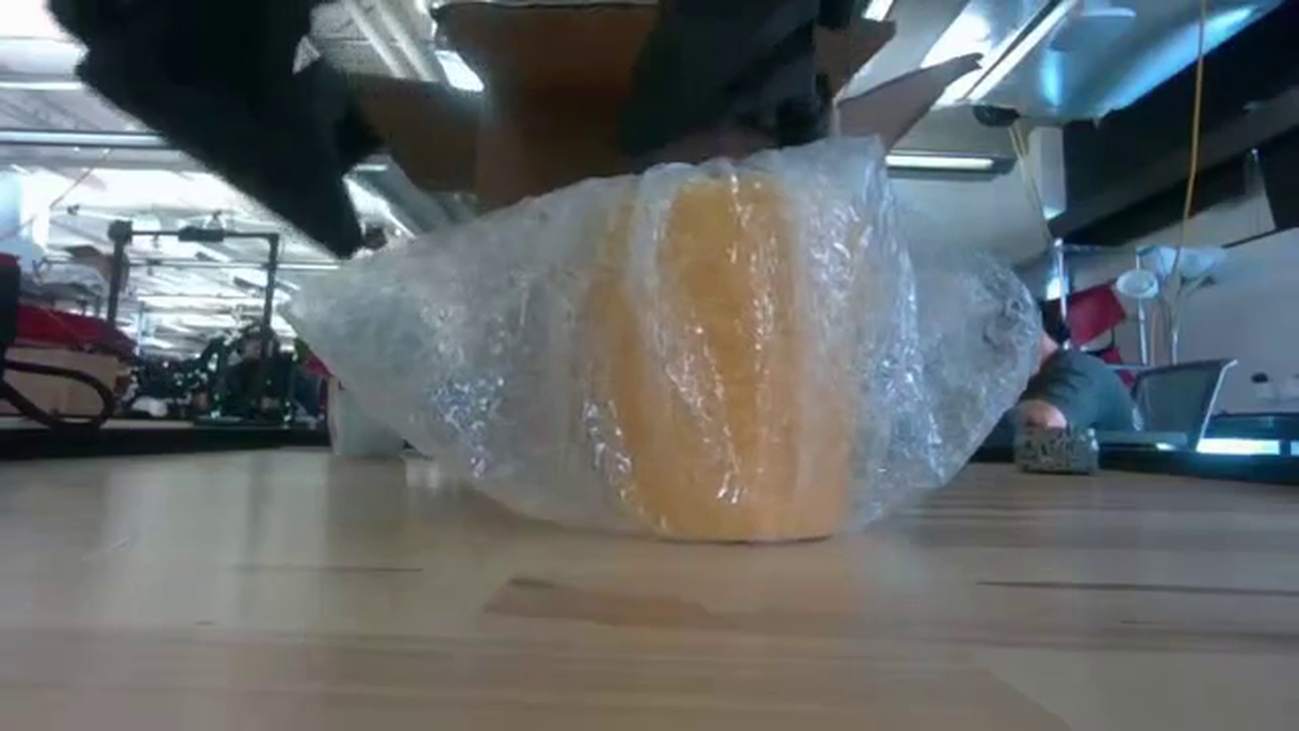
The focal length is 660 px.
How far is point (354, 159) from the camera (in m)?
0.311
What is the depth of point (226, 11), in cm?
19.3
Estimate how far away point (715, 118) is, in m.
0.232
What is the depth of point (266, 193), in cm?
21.1
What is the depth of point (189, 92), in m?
0.208
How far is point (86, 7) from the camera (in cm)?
18.9
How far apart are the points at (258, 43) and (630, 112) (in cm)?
11.5
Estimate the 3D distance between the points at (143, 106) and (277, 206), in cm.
4.5
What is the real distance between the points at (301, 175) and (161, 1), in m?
0.057
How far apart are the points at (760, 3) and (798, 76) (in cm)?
3.8
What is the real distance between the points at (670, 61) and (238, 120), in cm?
13.9
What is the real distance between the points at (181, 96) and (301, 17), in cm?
6.7
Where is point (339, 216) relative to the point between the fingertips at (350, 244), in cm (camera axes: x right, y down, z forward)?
-0.1, -0.8, -0.5
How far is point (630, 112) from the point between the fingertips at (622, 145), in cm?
1.1
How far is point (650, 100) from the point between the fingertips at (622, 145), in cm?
1.7
